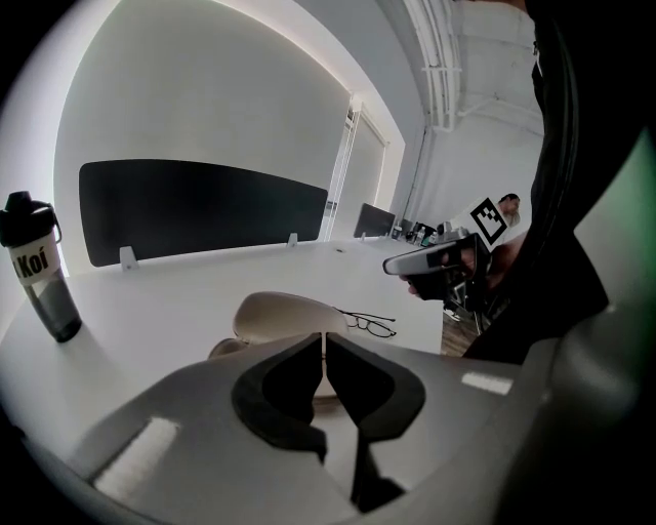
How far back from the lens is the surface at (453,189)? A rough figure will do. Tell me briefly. Estimated at 82 in.
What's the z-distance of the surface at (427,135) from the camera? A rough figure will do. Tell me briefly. Close to 77 in.
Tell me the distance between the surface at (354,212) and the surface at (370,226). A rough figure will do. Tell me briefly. Straight line: 11 in.
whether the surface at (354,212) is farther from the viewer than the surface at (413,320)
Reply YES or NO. YES
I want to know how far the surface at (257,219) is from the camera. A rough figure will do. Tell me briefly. It's roughly 18 in from the lens.
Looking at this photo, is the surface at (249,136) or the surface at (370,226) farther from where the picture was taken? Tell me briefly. The surface at (370,226), by depth.
